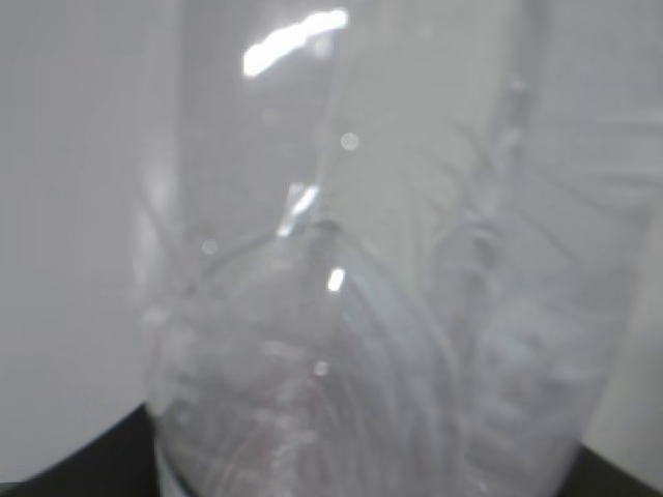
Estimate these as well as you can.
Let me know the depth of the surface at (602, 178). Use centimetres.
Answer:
23.5
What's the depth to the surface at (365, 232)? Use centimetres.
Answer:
23.4
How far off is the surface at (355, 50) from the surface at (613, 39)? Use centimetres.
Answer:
12.5
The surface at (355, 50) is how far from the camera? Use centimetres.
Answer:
25.4
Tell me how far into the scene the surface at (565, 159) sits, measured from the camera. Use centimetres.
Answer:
24.0
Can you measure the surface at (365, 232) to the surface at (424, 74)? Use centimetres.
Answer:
8.4
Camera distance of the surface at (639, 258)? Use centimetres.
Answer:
23.1
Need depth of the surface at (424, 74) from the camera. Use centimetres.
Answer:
24.9
